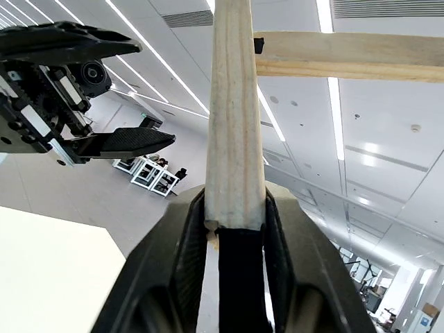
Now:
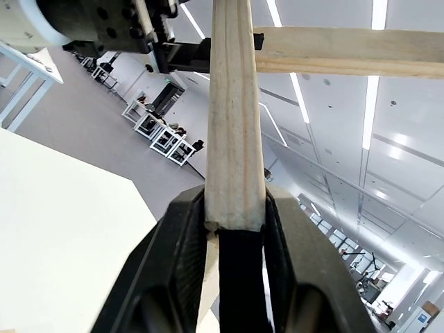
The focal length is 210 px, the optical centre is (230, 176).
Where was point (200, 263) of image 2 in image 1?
on the gripper
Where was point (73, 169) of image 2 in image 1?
[38, 228]
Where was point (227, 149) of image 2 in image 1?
moved
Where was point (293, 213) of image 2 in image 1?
on the gripper
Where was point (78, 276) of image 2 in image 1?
out of view
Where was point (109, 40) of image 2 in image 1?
moved
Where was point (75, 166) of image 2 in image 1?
[39, 225]
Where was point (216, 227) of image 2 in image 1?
on the gripper
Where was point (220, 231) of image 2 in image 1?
on the gripper
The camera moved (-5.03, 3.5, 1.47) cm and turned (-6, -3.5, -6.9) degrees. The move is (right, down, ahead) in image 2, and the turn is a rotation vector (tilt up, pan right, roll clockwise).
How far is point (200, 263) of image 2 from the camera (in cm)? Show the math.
In image 1: it moves with the camera, so can't triangulate
Estimated depth: about 7.4 cm
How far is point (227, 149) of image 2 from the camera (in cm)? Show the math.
In image 1: it moved, so can't triangulate
Estimated depth: about 8.4 cm
